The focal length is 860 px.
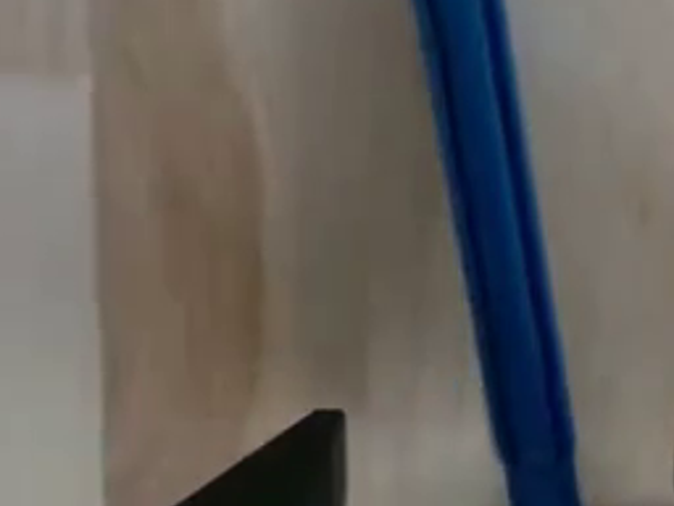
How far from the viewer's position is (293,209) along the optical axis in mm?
107

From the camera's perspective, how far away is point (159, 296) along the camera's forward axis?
0.368ft

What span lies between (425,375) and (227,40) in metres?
0.047

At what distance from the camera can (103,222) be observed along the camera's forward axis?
0.364 ft

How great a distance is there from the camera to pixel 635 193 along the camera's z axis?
100 millimetres

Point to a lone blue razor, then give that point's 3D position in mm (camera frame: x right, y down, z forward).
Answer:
[493, 291], at (18, 4, 97)

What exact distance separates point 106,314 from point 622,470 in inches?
2.73

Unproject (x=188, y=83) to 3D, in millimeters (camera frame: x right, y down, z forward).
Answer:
(-17, -20, 106)

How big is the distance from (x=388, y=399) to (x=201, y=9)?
0.052 m

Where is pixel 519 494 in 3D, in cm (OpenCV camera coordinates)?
(2.2, 2.9, 10.1)

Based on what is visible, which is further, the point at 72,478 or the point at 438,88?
the point at 72,478

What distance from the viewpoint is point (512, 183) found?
9.5cm

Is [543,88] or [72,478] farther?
[72,478]

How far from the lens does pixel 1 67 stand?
0.109m

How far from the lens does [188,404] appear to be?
0.377 feet

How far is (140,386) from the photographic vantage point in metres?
0.115

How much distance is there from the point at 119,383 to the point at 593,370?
0.201 feet
